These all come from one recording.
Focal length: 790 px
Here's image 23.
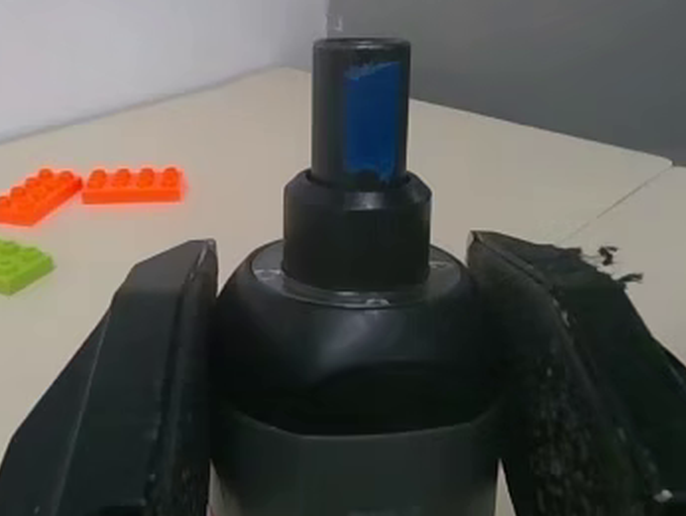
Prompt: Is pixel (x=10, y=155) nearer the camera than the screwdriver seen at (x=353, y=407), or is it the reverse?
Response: the screwdriver seen at (x=353, y=407)

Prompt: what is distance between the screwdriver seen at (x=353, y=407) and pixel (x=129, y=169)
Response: 50.9 cm

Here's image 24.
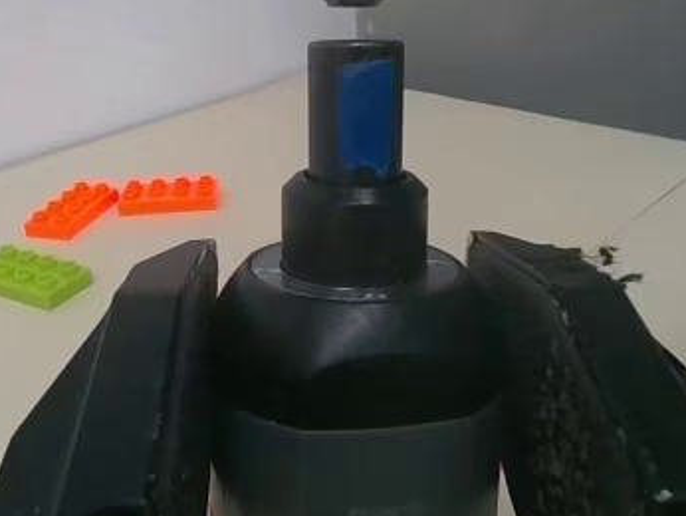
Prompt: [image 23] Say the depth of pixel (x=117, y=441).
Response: 6.3 cm

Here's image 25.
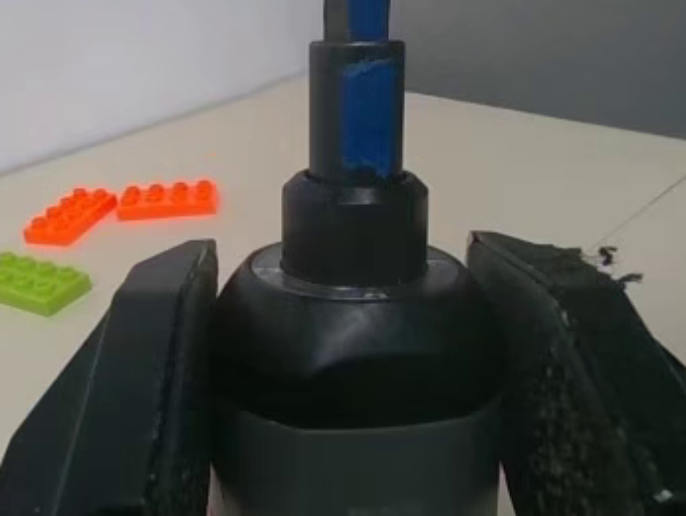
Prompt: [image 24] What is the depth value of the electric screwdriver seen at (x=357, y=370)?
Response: 7.9 cm

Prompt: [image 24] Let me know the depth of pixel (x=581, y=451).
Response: 7.1 cm

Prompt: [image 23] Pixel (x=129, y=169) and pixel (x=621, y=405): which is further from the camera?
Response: pixel (x=129, y=169)

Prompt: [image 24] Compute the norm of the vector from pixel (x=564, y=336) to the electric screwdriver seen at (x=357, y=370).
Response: 2.0 cm

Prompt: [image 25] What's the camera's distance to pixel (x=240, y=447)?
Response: 8.4 cm

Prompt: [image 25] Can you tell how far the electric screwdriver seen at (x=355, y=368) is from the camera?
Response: 7.9 cm

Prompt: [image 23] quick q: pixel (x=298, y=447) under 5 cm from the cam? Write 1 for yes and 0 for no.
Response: 0

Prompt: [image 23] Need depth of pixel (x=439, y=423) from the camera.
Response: 8.0 cm

